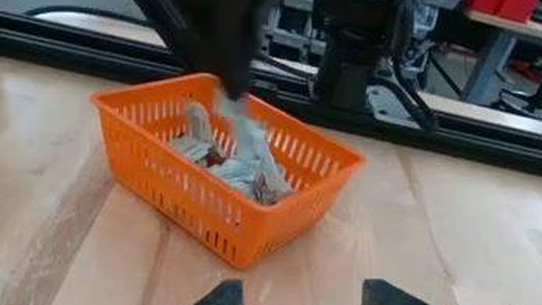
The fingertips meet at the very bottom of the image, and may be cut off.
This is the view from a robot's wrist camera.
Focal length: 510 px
From where this photo was taken, how far away is the orange bin at (203, 210)? No need to be exact.
The photo places the orange bin at (203, 210) at a depth of 29cm.
Is the gripper's aim off the orange bin at (203, 210) by no more than 3cm?
No
